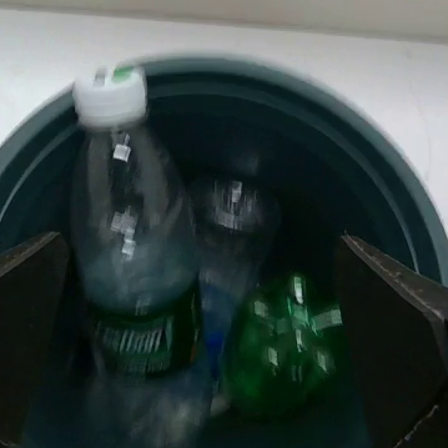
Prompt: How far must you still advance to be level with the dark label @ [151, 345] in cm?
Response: 2.0 centimetres

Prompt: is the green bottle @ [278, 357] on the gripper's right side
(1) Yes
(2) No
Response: (1) Yes

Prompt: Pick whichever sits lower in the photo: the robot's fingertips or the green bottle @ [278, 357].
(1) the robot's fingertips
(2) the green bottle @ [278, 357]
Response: (2) the green bottle @ [278, 357]

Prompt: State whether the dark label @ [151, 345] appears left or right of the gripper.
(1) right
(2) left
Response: (2) left

